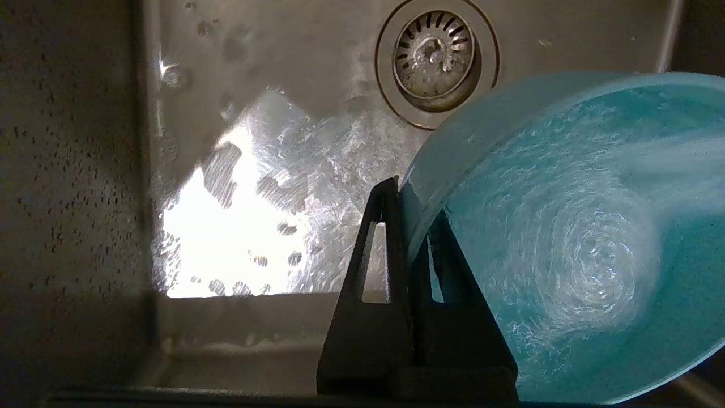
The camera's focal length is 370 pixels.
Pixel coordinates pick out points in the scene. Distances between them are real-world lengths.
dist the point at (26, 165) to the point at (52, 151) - 0.8 inches.
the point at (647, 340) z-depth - 5.5 inches.
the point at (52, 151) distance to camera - 7.4 inches.
